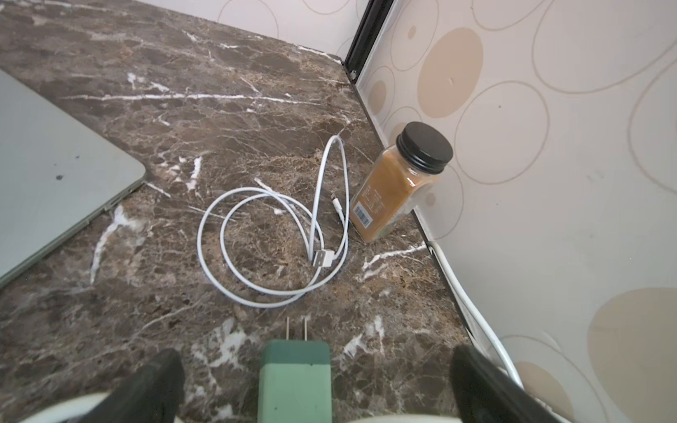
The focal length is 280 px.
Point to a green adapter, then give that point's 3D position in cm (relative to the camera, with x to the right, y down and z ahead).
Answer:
(294, 396), at (-2.6, 10.0, 16.1)

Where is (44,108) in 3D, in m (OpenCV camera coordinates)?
(-0.237, -0.077, 0.202)

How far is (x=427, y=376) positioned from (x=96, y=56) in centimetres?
43.3

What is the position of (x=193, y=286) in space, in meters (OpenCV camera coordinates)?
(-0.104, 0.050, 0.191)

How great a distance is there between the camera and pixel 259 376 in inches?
6.79

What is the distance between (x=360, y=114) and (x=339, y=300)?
10.99 inches

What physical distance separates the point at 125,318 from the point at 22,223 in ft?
0.276

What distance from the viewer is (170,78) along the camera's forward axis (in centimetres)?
30.0

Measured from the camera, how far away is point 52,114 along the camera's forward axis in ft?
0.662

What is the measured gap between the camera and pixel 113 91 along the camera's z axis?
0.257m

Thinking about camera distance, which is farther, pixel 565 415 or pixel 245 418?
pixel 565 415

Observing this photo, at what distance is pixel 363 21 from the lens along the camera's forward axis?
50.4 centimetres

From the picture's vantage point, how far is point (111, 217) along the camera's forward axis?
19.2cm

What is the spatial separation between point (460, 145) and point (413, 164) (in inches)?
7.20

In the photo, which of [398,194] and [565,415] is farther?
[565,415]

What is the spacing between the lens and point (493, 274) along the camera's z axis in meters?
0.322

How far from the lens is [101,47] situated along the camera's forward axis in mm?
284
